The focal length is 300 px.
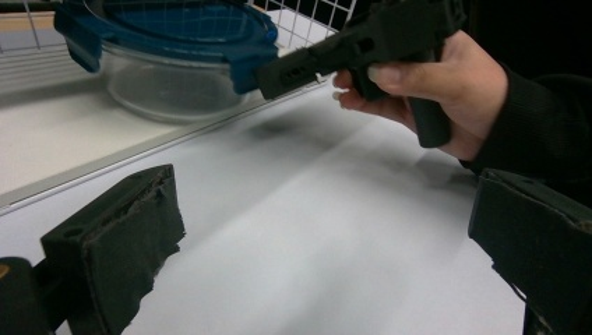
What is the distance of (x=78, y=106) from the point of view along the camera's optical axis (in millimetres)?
227

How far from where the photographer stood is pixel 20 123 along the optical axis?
20.1 centimetres

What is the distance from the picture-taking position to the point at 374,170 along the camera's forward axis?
0.933ft

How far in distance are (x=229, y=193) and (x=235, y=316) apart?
8.7 cm

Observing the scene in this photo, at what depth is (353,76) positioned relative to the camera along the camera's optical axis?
0.227 meters

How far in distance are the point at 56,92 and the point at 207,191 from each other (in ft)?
0.474

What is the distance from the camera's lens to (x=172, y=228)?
0.262ft

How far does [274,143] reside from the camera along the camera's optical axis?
277mm

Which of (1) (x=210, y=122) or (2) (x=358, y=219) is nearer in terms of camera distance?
(2) (x=358, y=219)

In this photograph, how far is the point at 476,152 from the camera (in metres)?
0.248

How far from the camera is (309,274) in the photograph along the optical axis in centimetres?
18.8

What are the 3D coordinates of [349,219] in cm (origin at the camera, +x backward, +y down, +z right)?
(-23.1, 4.0, 4.1)

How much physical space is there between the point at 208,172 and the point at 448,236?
19.7 centimetres

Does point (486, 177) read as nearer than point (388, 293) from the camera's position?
Yes

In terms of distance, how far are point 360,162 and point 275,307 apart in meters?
0.163

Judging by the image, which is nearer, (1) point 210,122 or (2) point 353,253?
(2) point 353,253

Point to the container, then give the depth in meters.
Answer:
(173, 48), 0.204 meters

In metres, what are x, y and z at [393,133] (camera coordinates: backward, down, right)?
(-0.346, -0.039, 0.110)
